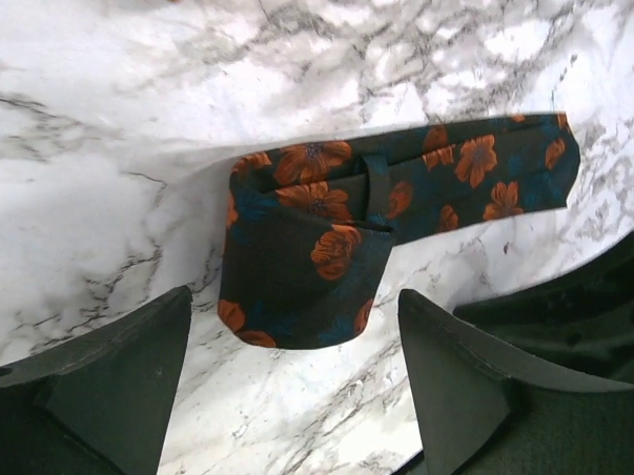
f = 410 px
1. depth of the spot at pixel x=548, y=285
25.3 cm.
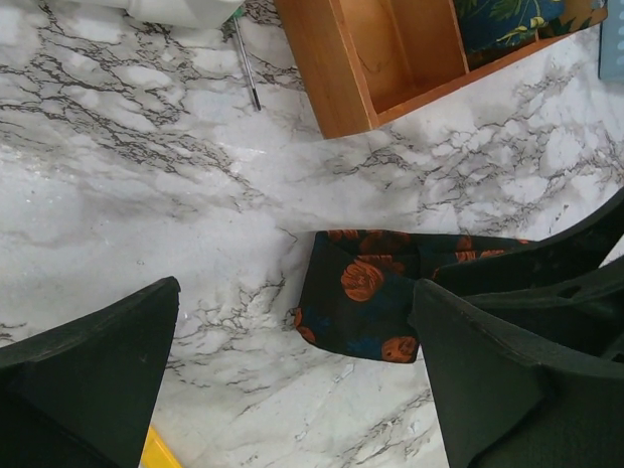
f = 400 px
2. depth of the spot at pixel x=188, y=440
22.6 cm.
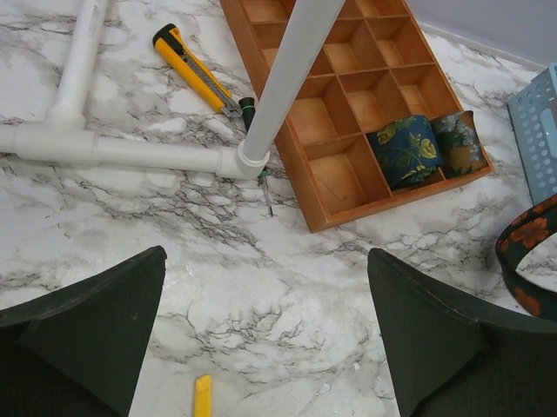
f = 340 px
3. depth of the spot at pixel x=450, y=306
8.4 cm.
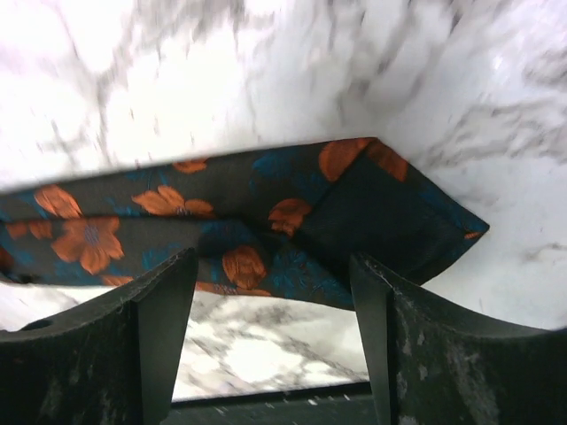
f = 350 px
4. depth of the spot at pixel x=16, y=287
24.7 cm.
